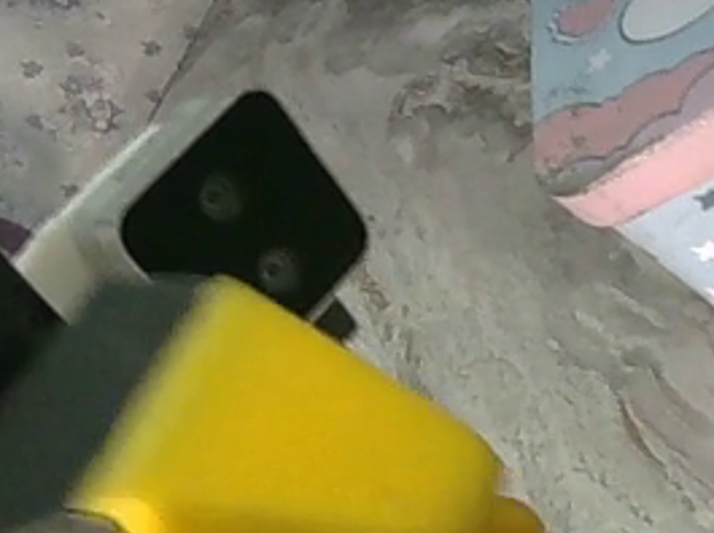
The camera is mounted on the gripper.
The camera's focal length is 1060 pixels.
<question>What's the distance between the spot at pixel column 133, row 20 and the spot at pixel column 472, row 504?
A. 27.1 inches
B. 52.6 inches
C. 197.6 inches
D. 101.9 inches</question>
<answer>A</answer>
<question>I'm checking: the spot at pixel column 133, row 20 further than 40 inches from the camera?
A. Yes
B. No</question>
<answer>B</answer>
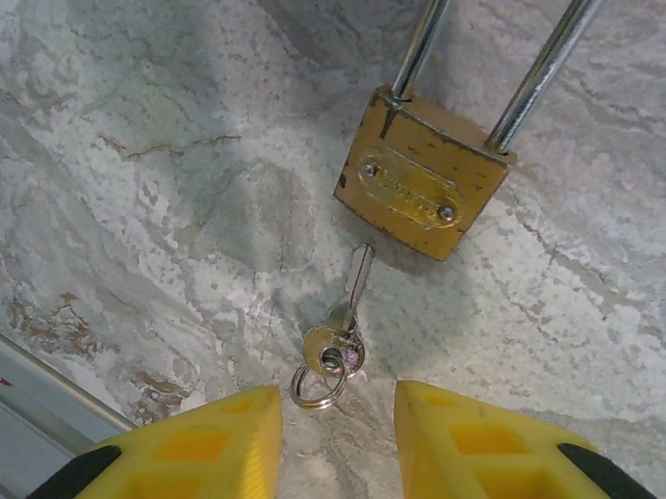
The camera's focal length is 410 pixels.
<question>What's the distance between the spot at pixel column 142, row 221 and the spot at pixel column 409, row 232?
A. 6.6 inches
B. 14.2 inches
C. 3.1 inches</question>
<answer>C</answer>
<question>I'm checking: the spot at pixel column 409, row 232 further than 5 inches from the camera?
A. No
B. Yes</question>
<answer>A</answer>
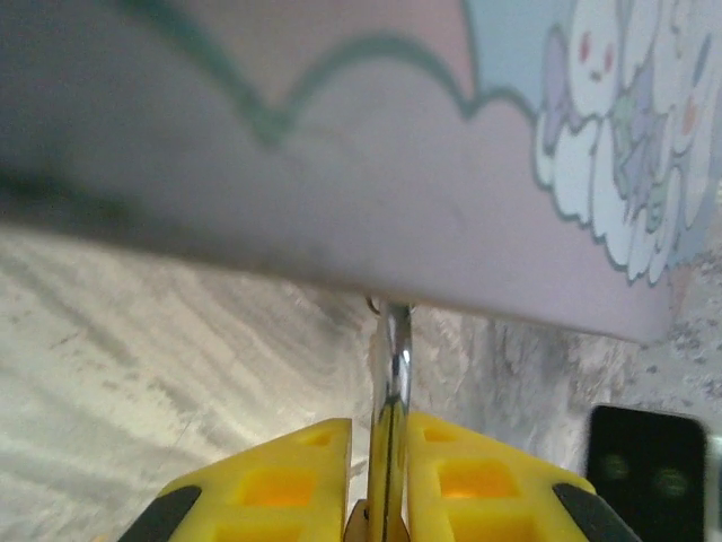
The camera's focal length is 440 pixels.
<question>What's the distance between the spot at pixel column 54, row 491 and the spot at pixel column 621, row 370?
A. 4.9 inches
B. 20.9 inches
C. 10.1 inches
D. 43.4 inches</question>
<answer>B</answer>
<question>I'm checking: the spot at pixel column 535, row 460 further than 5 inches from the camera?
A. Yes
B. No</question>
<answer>B</answer>
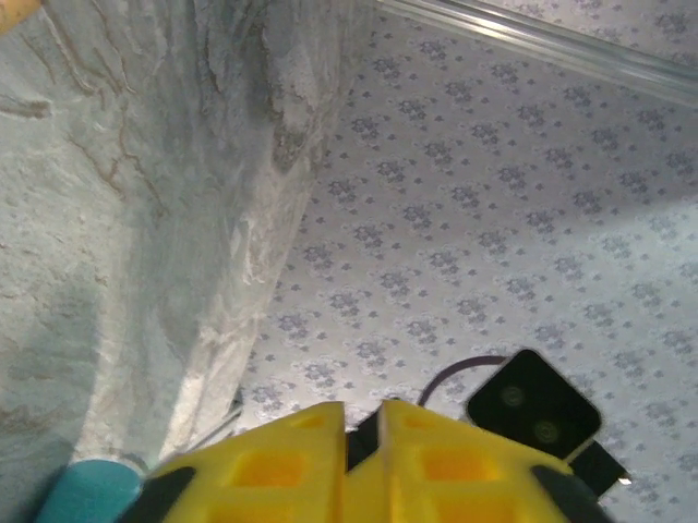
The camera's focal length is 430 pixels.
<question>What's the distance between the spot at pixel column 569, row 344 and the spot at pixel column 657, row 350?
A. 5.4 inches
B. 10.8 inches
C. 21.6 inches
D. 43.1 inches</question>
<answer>A</answer>
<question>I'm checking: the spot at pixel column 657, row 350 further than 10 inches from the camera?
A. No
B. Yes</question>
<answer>B</answer>
